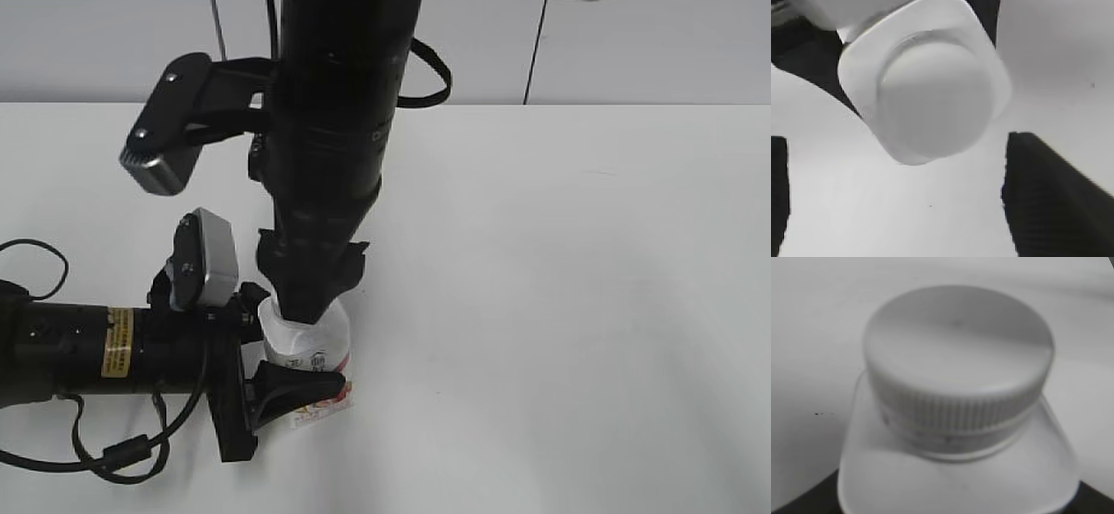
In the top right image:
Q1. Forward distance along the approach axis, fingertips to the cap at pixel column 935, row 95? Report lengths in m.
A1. The forward distance from the fingertips along the gripper's axis to the cap at pixel column 935, row 95 is 0.036 metres.

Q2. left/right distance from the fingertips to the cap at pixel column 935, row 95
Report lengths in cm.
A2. To line the gripper up with the cap at pixel column 935, row 95, it needs to move 1.3 centimetres to the right.

